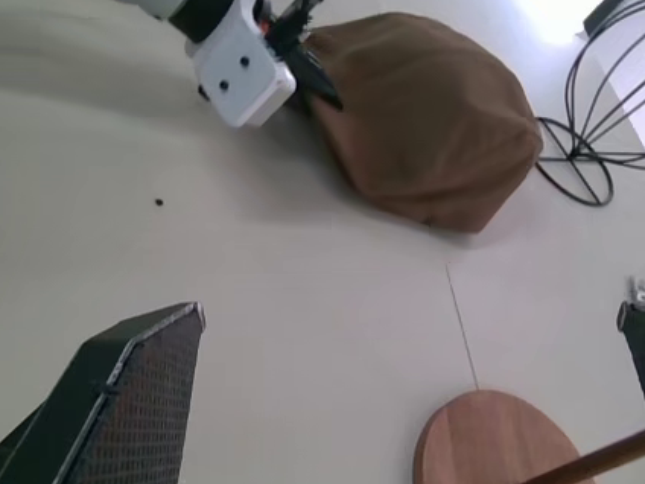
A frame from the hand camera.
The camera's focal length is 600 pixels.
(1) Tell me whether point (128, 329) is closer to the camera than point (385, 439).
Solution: yes
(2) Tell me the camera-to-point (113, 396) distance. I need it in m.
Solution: 0.067 metres
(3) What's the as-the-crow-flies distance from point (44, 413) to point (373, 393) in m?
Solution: 0.324 metres
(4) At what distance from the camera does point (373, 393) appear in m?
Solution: 0.373 metres
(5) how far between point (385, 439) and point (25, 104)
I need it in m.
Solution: 0.305 metres
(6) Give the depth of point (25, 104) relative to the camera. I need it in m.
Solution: 0.381 metres
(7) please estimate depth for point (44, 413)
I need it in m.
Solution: 0.064 metres
